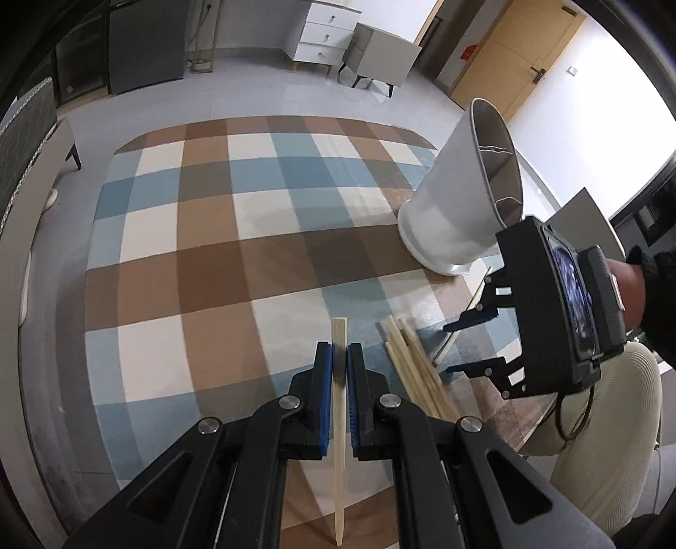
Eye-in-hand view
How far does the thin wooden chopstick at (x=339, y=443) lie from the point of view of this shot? around 118 mm
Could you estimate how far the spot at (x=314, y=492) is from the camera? around 154 mm
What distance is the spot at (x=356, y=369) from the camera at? around 96 mm
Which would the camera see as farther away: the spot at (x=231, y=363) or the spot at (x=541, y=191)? the spot at (x=541, y=191)
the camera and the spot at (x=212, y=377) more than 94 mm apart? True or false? true
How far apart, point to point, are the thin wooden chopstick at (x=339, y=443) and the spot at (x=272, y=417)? around 71 mm
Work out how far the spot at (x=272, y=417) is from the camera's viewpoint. around 66 mm
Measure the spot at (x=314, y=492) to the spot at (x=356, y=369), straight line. around 140 mm
